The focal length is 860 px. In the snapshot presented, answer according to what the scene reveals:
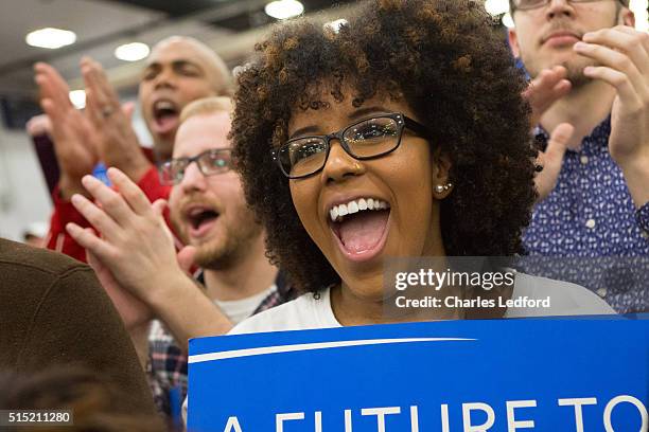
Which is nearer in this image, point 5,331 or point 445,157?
point 5,331

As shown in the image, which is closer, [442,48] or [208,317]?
[442,48]

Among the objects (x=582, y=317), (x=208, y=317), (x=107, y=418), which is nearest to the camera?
(x=107, y=418)

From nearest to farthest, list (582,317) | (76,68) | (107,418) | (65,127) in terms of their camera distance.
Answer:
(107,418) → (582,317) → (65,127) → (76,68)

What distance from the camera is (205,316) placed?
6.00 ft

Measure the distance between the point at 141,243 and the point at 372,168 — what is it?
682 mm

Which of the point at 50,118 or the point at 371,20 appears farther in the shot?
the point at 50,118

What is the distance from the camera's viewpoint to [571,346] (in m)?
1.07

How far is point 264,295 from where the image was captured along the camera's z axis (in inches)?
91.4

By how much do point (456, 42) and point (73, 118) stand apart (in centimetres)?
161

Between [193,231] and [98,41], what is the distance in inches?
259

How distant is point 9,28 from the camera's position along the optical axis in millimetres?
7945

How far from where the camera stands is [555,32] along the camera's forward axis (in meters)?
2.01

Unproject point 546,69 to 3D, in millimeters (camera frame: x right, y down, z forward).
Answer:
(512, -338, 1981)

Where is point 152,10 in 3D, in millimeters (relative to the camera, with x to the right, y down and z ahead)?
(-1524, -1824, 7605)

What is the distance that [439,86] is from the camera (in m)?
1.41

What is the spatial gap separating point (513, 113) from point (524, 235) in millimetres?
572

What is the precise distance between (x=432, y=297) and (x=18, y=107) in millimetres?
10072

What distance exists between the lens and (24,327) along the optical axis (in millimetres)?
1172

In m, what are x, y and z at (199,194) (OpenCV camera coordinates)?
(-0.35, -0.06, 2.39)

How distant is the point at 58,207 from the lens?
237 cm

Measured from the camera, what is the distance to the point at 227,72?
3.39m

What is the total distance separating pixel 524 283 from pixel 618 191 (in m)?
0.93
